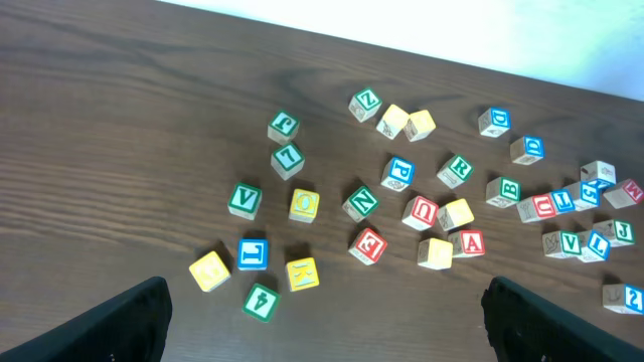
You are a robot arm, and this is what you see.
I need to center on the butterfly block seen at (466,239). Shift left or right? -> Right.
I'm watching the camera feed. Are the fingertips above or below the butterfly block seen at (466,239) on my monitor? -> Below.
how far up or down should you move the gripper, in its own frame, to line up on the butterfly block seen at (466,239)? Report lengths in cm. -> Down: 16.8 cm.
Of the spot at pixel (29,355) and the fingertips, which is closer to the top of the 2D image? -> The fingertips.
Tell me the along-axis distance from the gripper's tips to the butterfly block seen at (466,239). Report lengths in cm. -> Approx. 25.6 cm.
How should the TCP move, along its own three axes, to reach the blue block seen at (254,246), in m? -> Left: 0.075 m, down: 0.145 m, forward: 0.212 m.
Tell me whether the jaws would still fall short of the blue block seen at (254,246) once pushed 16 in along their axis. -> No.
